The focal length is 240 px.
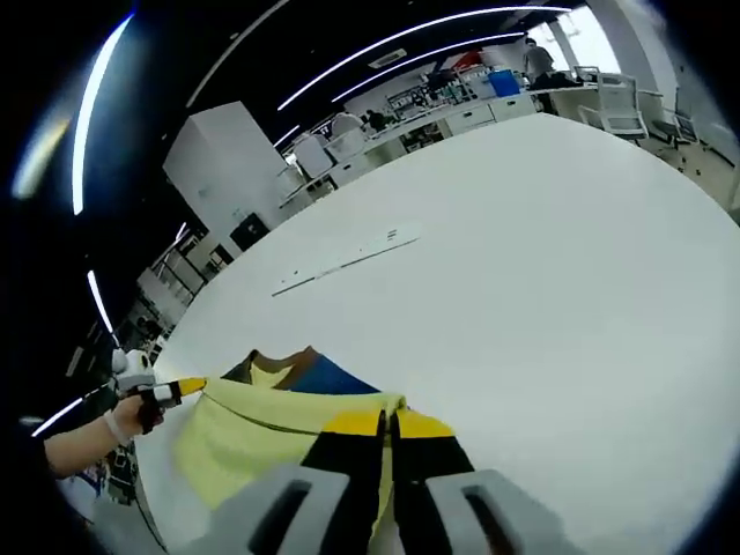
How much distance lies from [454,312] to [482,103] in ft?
7.062

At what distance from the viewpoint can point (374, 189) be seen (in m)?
0.615

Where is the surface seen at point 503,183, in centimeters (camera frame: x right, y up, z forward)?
(17.4, 16.2, 29.7)

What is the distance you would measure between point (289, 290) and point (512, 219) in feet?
1.178

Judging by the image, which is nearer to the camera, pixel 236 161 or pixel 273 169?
pixel 236 161

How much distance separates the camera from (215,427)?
0.686ft

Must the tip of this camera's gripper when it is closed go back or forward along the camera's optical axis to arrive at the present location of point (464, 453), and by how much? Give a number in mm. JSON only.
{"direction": "back", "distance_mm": 59}

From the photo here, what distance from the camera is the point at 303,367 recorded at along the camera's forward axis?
224mm

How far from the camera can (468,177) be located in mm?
369

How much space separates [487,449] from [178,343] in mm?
1135

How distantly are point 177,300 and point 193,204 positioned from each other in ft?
11.043

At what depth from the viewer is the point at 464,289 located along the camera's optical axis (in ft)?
0.659

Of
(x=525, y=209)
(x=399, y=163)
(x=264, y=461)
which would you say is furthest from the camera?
(x=399, y=163)

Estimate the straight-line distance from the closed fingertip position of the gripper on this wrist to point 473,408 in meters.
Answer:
0.044

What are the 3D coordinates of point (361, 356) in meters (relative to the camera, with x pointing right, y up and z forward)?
(-0.020, -0.054, 0.208)

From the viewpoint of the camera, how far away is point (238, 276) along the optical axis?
79.9 centimetres

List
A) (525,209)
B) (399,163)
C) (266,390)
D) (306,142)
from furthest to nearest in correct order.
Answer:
1. (306,142)
2. (399,163)
3. (525,209)
4. (266,390)

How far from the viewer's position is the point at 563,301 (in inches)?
5.49

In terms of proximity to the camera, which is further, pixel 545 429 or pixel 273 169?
pixel 273 169

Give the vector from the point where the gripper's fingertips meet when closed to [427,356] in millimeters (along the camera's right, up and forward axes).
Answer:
(20, 10, 45)

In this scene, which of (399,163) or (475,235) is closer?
(475,235)

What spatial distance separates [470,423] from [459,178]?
1.288ft

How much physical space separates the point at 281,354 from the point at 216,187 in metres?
2.926

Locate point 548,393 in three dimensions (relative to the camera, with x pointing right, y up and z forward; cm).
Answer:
(9.4, -5.6, 10.7)

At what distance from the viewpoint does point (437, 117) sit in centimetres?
176.5

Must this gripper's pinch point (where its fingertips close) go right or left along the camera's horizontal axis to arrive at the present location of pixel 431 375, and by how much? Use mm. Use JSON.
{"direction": "right", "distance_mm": 22}

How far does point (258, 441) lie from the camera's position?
167 millimetres
